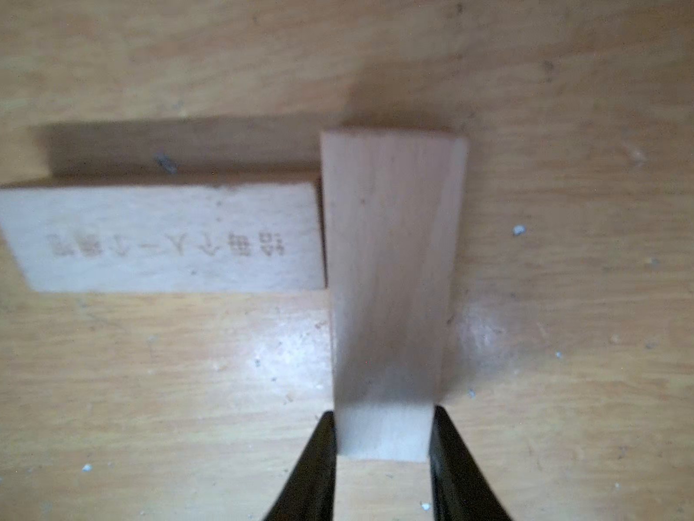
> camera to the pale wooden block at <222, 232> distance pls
Approx. 6.7 cm.
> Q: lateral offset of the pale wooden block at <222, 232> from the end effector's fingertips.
Left 3.5 cm.
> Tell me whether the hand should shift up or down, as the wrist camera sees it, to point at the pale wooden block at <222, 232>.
Up.
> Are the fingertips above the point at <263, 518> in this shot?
Yes.
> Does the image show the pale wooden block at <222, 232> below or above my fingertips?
Above.
